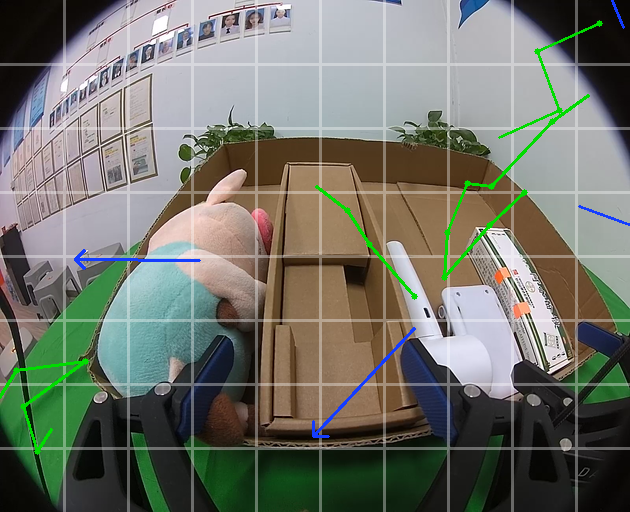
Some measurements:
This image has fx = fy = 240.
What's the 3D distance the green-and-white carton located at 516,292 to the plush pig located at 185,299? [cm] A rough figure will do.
26 cm.
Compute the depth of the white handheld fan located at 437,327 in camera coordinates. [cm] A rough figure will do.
15 cm.
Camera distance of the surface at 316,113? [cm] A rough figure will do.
97 cm.
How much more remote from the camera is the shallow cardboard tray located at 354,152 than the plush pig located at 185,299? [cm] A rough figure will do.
23 cm.
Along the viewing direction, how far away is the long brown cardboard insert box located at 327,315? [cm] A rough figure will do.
17 cm.
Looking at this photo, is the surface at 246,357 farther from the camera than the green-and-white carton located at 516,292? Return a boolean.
False
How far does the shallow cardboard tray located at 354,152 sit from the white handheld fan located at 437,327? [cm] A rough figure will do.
29 cm.
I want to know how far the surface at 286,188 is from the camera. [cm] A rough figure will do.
24 cm.
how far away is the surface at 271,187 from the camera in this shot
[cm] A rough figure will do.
36 cm.
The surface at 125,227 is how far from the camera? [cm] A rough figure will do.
122 cm.
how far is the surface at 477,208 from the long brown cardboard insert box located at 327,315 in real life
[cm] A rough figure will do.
33 cm.
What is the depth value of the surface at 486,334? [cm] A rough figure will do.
16 cm.
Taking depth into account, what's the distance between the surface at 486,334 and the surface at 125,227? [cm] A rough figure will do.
178 cm.
